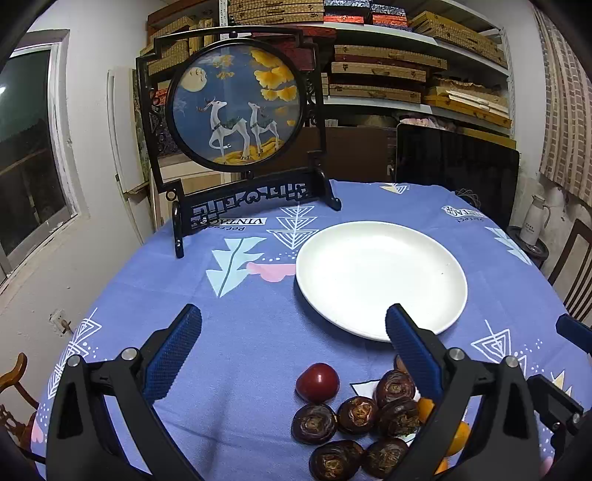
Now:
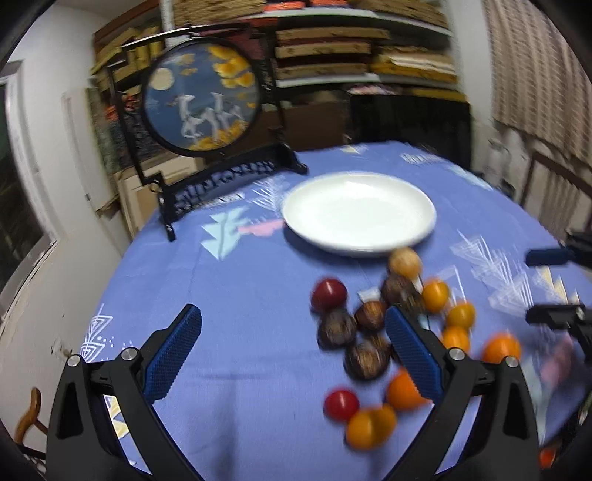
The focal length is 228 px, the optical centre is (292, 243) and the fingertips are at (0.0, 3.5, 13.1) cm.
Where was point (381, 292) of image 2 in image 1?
[376, 392]
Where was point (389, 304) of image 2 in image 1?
[379, 410]
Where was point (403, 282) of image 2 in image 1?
[403, 389]
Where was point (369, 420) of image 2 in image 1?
out of view
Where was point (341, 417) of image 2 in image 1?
out of view
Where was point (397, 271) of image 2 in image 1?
[403, 369]
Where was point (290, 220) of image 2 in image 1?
[300, 272]
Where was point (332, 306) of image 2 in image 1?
[316, 398]
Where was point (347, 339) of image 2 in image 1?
[322, 436]
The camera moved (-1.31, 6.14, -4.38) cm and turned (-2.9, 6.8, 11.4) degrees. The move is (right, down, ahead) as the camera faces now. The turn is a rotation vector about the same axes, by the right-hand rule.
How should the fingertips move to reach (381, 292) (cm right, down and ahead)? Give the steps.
Match in image 1: (376, 392)
Lens distortion: too large to triangulate
Depth by eye ~ 23.6 cm
Right of the camera ~ 9.9 cm
Down from the camera ~ 5.5 cm
From the fingertips = (right, down, depth) - fingertips = (9.9, 5.5, 23.6) - (0.0, 3.5, 13.1) = (9.9, 2.0, 10.5) cm
Between the fingers? no
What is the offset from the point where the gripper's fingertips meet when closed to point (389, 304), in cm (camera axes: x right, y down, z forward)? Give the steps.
Match in image 1: (379, 410)
Lens distortion: too large to triangulate
Depth by eye ~ 21.8 cm
Right of the camera ~ 10.1 cm
Down from the camera ~ 6.4 cm
From the fingertips = (right, down, depth) - fingertips = (10.1, 6.4, 21.8) - (0.0, 3.5, 13.1) = (10.1, 2.9, 8.7) cm
Between the fingers? no
